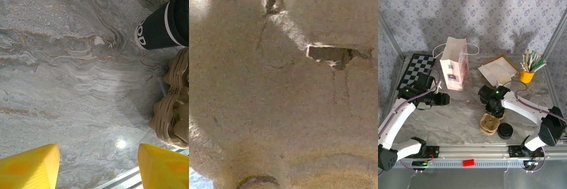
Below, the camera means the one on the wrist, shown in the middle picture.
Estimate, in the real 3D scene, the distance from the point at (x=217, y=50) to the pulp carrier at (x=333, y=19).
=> About 4.0 cm
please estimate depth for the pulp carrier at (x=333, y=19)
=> About 10.8 cm
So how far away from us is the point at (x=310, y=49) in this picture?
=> About 11.3 cm
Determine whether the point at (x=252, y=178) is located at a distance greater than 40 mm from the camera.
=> Yes
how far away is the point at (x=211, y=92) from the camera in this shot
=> About 9.3 cm
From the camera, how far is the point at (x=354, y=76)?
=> About 10.4 cm
